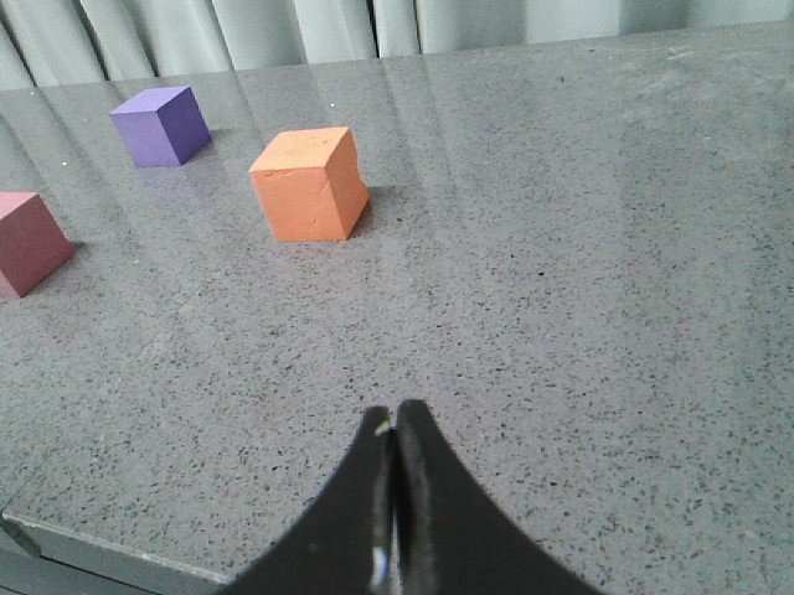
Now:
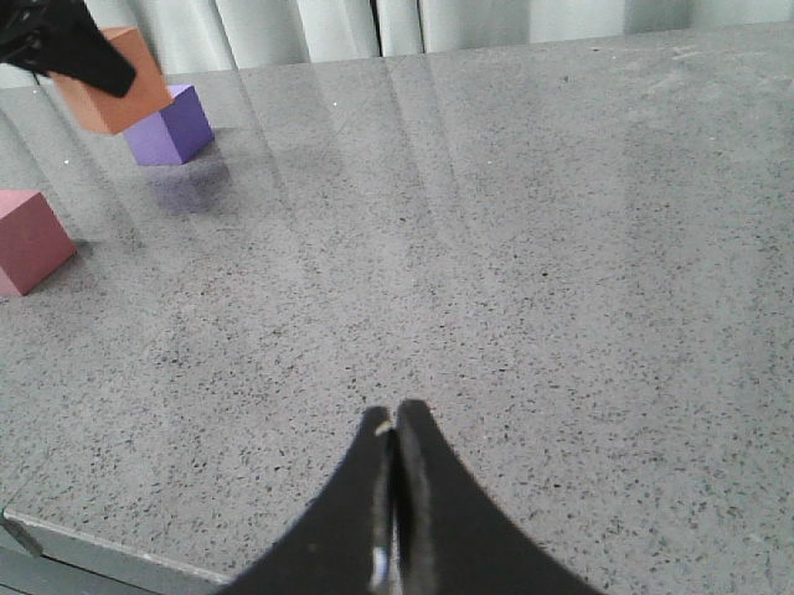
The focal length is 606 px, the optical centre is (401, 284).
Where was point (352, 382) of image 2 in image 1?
[350, 382]
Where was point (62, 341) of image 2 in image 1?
[60, 342]
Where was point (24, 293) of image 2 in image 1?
[22, 294]
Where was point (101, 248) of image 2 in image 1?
[98, 249]
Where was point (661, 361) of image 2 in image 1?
[657, 359]
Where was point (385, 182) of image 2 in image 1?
[382, 183]
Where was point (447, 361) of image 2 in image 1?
[444, 360]
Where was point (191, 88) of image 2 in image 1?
[188, 90]
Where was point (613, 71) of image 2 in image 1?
[609, 71]
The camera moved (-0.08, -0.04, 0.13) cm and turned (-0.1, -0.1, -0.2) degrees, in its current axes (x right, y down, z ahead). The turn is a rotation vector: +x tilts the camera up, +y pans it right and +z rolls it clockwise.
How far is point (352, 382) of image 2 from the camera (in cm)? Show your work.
In image 1: (350, 382)
Lens distortion: small
Corrected for the turn = (350, 382) rotated by (0.1, 0.1, 0.2) degrees = (351, 381)
Parallax in x = 351 - 352 = -1 px, too small to triangulate
Estimated depth ≈ 32.5 cm
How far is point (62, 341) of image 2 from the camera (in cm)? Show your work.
In image 1: (60, 342)
Lens distortion: small
Corrected for the turn = (60, 342) rotated by (0.1, 0.1, 0.2) degrees = (61, 340)
Parallax in x = 61 - 62 = -1 px, too small to triangulate
Estimated depth ≈ 42.4 cm
